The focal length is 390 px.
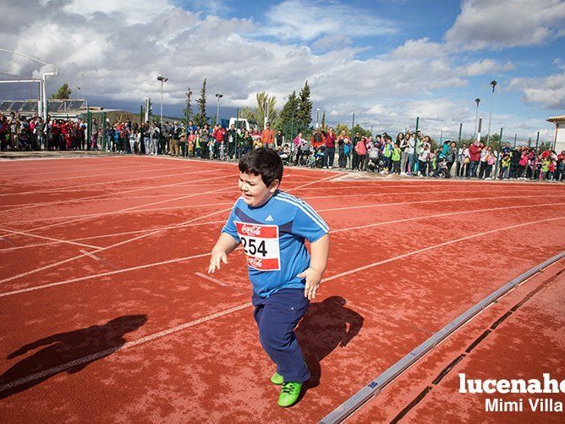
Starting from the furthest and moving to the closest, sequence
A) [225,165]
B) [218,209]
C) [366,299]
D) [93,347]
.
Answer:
[225,165] > [218,209] > [366,299] > [93,347]

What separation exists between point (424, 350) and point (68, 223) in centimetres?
638

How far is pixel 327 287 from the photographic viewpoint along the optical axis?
15.6 feet

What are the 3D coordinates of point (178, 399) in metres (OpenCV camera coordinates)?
(-0.71, 1.27, 2.66)

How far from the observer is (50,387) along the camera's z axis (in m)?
2.71

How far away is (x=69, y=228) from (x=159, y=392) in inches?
194

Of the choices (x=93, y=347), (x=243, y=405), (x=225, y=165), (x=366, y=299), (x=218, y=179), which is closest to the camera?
(x=243, y=405)

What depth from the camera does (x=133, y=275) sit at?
477 centimetres

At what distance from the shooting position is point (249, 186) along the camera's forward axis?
2.50 metres

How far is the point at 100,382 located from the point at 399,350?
2.38 m

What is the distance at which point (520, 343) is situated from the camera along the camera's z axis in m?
3.61

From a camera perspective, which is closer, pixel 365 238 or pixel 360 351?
pixel 360 351

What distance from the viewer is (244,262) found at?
5.45 meters

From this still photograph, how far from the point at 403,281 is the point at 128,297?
3.32m

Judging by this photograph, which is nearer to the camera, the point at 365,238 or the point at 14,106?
the point at 365,238

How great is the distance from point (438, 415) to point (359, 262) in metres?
3.16

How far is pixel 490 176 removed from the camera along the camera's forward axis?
70.0ft

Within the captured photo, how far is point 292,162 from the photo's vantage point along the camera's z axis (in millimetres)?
20654

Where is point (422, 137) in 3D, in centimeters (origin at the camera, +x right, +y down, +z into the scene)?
(670, -356, 1875)

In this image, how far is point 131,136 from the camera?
23126 millimetres

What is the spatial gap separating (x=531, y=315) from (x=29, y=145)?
81.1 ft

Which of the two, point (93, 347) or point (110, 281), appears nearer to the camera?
point (93, 347)

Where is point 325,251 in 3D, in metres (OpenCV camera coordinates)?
(0.28, 0.26, 2.53)
